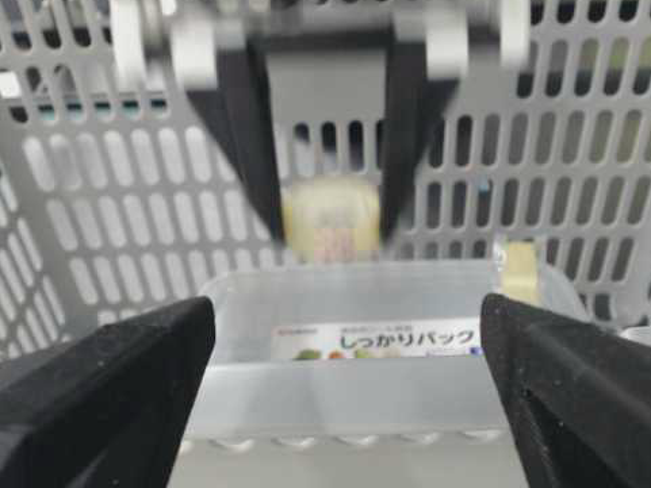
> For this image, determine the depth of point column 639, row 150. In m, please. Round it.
0.43 m
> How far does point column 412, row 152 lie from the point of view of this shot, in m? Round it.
0.27 m
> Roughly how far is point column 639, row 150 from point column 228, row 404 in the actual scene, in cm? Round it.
29 cm
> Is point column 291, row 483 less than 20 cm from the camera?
nope
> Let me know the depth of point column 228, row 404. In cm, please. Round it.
22 cm
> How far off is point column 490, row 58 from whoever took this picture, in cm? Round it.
25 cm
